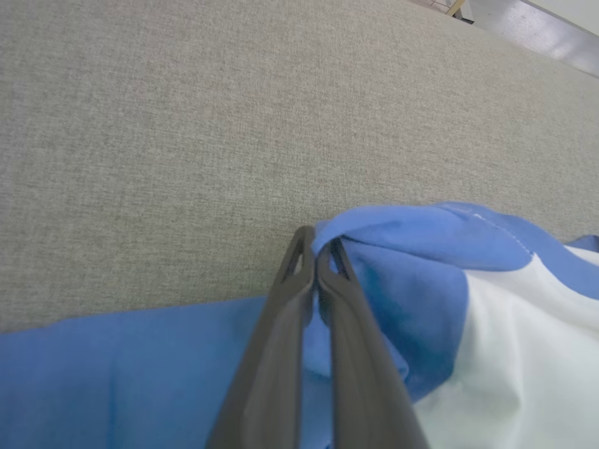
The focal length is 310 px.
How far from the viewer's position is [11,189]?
116 mm

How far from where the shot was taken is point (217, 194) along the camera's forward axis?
0.137 meters

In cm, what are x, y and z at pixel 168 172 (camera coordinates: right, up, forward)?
(-5.8, 2.3, 13.4)

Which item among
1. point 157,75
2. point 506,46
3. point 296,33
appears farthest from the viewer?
point 506,46

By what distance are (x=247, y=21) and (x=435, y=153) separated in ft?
0.440

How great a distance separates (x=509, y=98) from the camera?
22.2cm

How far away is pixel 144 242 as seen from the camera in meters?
0.124

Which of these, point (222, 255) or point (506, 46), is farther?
point (506, 46)

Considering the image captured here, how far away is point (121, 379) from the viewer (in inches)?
4.38

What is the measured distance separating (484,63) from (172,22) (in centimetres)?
22.1

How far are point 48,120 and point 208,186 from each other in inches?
2.80

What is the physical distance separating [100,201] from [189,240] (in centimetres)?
3.8

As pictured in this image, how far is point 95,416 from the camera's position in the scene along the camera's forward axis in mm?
107

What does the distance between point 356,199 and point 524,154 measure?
0.467ft

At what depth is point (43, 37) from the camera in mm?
135

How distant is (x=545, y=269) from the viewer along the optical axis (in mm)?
172

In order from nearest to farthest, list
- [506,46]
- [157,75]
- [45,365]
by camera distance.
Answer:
[45,365] → [157,75] → [506,46]

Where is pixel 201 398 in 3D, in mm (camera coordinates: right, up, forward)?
(-37, -65, 116)

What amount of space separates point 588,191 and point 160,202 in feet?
0.952

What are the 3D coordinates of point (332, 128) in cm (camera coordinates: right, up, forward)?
(1.7, 5.2, 16.5)

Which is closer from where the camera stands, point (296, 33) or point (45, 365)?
point (45, 365)

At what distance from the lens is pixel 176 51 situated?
151 millimetres

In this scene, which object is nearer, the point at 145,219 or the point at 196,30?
the point at 145,219
